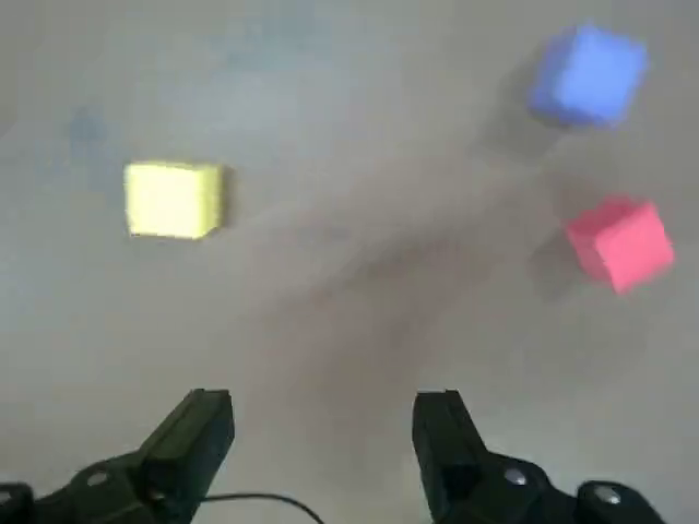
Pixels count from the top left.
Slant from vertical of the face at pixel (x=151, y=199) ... 88°
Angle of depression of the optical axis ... 73°
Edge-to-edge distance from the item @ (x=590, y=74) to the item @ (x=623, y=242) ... 8.2 centimeters
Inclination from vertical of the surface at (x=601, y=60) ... 89°
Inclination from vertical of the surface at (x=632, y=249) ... 89°
